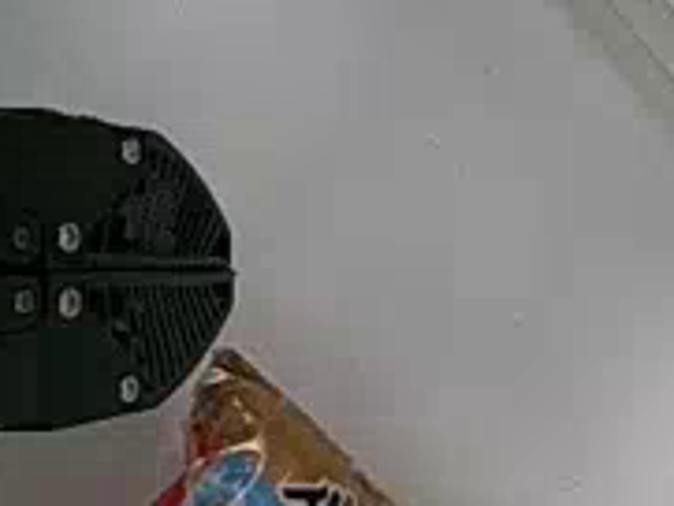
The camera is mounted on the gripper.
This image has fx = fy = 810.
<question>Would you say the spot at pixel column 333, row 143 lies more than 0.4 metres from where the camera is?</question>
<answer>No</answer>
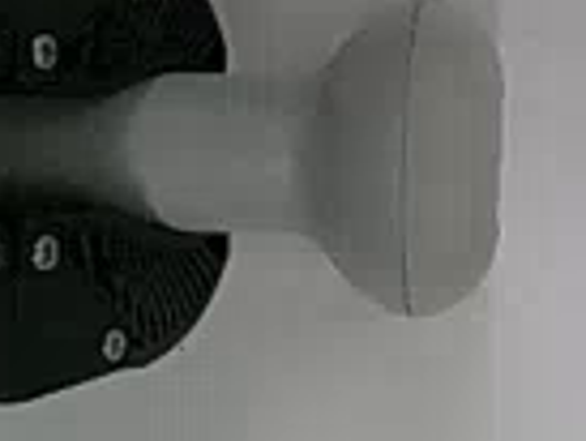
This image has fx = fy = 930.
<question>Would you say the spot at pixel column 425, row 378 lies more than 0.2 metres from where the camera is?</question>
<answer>Yes</answer>
